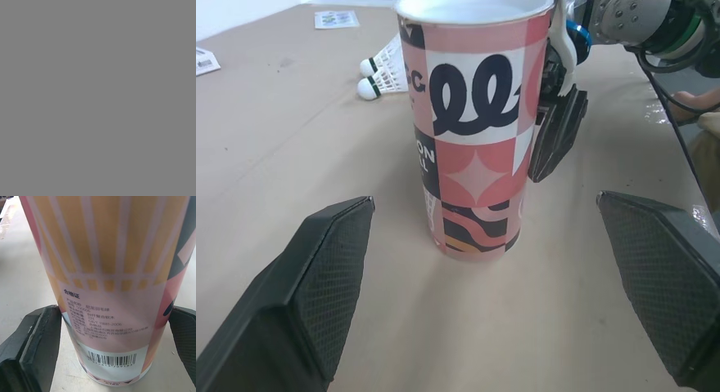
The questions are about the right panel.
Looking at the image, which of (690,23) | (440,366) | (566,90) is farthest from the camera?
(690,23)

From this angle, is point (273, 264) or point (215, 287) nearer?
point (273, 264)

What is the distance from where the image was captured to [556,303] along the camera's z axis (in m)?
0.186

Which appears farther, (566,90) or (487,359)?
(566,90)

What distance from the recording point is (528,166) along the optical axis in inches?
7.11

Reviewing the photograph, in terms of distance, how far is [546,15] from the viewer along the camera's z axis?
0.125 metres

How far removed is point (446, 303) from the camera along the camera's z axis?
18.8cm

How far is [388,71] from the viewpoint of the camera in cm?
38.5

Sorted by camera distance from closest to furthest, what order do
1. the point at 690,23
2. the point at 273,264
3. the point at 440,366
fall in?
the point at 273,264 → the point at 440,366 → the point at 690,23

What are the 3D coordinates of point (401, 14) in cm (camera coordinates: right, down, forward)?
(-2.4, -6.9, 12.5)

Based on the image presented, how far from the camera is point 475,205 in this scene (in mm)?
174

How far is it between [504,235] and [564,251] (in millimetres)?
46

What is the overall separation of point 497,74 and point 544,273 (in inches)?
5.03

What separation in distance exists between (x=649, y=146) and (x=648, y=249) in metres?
0.276

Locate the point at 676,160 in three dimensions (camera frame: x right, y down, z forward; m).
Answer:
(0.194, -0.029, 0.292)

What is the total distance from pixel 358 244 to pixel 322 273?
22 mm

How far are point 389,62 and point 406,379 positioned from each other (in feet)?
1.219

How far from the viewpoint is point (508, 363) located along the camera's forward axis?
0.162m

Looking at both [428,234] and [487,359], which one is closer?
[487,359]

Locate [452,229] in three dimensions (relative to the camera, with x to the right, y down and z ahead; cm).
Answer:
(-0.6, 2.2, 19.1)

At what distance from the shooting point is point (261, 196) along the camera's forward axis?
0.265 metres

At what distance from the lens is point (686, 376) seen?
64mm

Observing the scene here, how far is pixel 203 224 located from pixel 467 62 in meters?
0.244
